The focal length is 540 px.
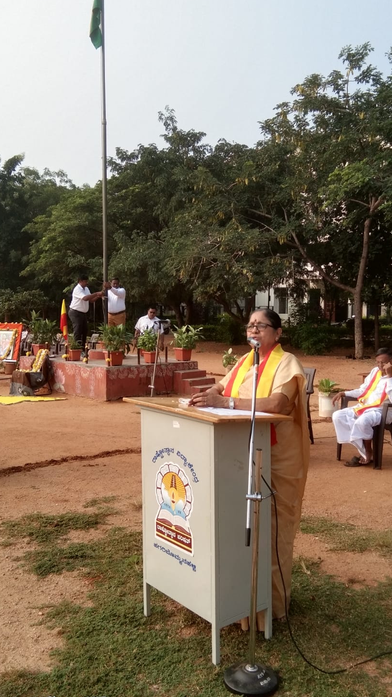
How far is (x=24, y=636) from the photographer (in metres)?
2.75

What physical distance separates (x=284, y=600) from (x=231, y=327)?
2045 cm

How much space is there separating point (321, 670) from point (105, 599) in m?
1.26

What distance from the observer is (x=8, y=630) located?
2.81 metres

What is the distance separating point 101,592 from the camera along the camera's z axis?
3164 mm

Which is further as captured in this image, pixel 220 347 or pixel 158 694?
pixel 220 347

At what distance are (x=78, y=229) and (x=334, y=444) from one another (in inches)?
779

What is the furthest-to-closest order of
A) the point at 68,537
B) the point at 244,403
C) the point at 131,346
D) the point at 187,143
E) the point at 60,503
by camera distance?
the point at 187,143, the point at 131,346, the point at 60,503, the point at 68,537, the point at 244,403

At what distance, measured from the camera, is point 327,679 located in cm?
235

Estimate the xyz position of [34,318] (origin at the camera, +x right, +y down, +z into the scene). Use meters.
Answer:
(-4.06, -0.74, 13.70)

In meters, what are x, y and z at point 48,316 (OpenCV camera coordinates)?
(-7.86, -1.73, 29.01)

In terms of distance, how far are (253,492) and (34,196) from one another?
29990 millimetres

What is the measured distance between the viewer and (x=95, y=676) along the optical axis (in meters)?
2.39

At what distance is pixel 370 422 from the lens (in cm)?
579

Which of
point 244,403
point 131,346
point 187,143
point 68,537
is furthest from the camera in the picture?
point 187,143

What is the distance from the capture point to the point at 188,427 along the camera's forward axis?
247 centimetres

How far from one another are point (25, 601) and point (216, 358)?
15853 millimetres

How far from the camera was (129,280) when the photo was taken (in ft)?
68.7

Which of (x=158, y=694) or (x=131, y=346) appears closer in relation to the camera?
(x=158, y=694)

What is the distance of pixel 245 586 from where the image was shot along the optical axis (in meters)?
2.54

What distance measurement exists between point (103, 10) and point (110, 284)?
6.27 meters

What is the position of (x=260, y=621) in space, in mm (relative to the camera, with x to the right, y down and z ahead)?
(324, 1362, 2709)
